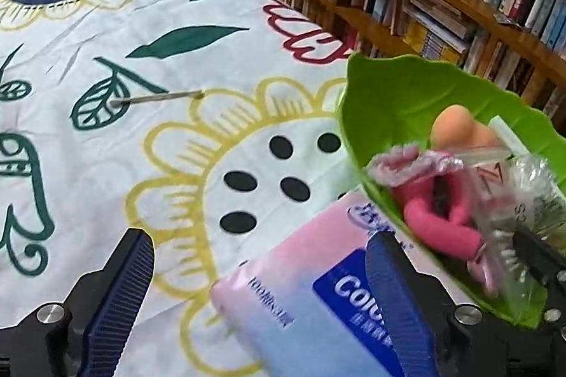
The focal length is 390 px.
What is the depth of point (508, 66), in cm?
78.8
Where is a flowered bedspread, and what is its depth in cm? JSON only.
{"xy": [14, 171], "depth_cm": 22.6}
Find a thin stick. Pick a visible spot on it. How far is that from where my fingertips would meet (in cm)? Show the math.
Where the fingertips would meet: at (256, 235), depth ≈ 13.1 cm
Thin stick: at (194, 93), depth ≈ 28.9 cm
Forward = object depth − fingertip depth = 28.9 − 13.1 = 15.8 cm
Right of the fingertips ≈ -4.7 cm
Down from the fingertips ≈ -6.4 cm
Total distance = √(forward² + right² + down²) = √(15.8² + (-4.7)² + (-6.4)²) = 17.7 cm
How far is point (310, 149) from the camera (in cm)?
26.4
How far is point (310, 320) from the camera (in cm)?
13.7
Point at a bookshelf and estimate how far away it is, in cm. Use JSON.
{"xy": [551, 73], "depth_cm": 61.8}
